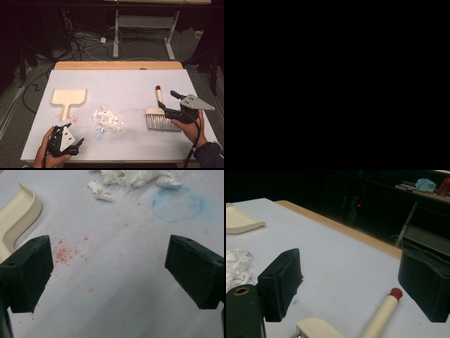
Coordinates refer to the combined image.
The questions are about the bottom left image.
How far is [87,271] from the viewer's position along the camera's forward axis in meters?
0.146

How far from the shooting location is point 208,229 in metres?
0.134

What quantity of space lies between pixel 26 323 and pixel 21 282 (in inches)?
3.76

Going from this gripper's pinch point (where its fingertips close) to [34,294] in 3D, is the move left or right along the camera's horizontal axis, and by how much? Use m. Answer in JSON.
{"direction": "left", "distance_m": 0.038}

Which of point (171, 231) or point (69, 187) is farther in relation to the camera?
point (69, 187)

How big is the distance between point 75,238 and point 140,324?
109 millimetres

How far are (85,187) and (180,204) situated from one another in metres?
0.127

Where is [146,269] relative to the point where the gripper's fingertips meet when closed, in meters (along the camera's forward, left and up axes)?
(0.024, -0.032, -0.018)

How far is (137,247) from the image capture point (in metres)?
0.144

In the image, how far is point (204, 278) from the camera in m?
0.074

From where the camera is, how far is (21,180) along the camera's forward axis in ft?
0.924

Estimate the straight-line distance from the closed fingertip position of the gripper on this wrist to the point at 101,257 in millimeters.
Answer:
43

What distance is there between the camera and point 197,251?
0.078 m

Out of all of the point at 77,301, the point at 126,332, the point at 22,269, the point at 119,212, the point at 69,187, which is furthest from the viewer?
the point at 69,187

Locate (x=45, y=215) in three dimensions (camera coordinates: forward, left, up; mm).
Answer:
(206, 93, 53)

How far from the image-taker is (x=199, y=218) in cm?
14.1

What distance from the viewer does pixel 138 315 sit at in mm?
116

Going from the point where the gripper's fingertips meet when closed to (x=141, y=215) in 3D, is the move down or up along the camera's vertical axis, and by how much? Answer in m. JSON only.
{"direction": "up", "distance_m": 0.036}

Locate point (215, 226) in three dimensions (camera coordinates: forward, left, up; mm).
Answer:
(133, -86, 23)

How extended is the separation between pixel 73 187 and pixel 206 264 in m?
0.207

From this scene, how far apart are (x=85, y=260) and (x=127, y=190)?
0.325ft

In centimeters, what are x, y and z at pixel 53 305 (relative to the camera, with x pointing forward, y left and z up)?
(13.9, 5.5, -4.8)

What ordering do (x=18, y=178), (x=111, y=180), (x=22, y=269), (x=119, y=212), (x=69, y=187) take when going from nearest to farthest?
(x=22, y=269) → (x=119, y=212) → (x=111, y=180) → (x=69, y=187) → (x=18, y=178)

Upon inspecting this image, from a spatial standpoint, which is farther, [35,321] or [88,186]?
[88,186]

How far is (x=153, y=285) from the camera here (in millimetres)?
124

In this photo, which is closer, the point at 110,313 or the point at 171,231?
the point at 110,313

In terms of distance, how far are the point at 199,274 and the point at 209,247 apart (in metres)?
0.063
